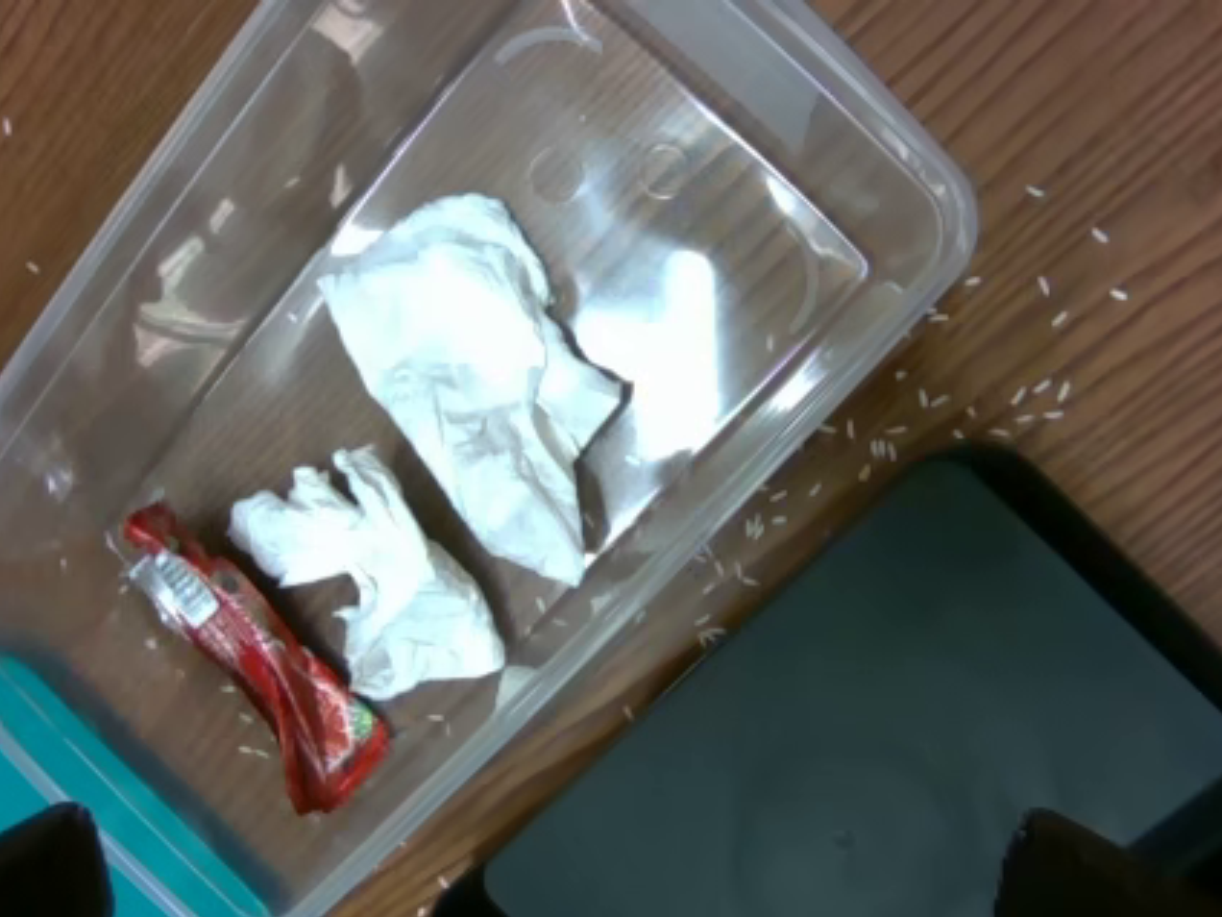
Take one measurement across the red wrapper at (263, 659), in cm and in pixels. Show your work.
Real size ≈ 13.4 cm
Edge pixels: (154, 506), (353, 786)
Apparent size = sqrt((353 - 154)^2 + (786 - 506)^2) = 344 px
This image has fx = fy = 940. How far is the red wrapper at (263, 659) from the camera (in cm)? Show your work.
Depth = focal length * real size / apparent size = 940 * 13.4 / 344 = 36.6 cm
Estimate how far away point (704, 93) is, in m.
0.317
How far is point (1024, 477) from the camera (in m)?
0.313
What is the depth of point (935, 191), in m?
0.221
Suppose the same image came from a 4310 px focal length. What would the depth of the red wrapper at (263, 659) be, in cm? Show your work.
Depth = focal length * real size / apparent size = 4310 * 13.4 / 344 = 167.9 cm
